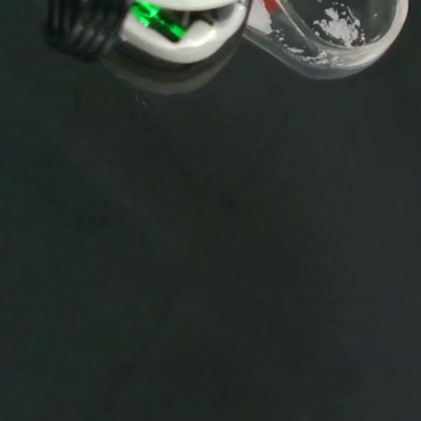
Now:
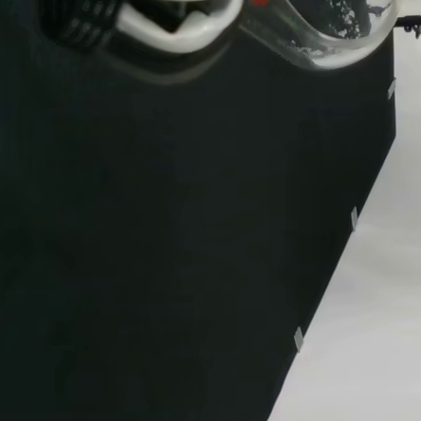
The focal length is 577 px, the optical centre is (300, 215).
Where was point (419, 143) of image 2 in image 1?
out of view
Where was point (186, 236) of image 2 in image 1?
[325, 256]
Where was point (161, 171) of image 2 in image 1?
[285, 193]
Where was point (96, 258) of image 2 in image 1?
[240, 290]
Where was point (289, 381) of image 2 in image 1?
out of view
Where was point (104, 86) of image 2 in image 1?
[213, 120]
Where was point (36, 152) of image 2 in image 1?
[162, 195]
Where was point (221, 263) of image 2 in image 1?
[368, 278]
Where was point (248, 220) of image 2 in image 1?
[387, 230]
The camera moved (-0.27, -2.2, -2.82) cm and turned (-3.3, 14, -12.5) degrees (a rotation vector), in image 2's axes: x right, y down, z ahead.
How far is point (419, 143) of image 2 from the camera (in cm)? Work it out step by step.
Match in image 1: out of view, so can't triangulate
Estimated depth ~ 113.8 cm
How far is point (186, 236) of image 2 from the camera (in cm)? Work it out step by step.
Match in image 1: (325, 256)
Lens distortion: small
With the camera's turn undone = (325, 256) rotated by (3.3, -14, 12.5) degrees = (178, 212)
Disparity in y = 212 - 236 = -24 px
Pixels from centre = 212 - 215 = -3 px
Depth = (focal length * move down - pixels from centre * move ahead) / disparity = (577 * (-2.2) - (-3) * (-2.82)) / (-24) = (-1269.4 - 8.46) / (-24) = -1277.86 / (-24) = 53.2 cm
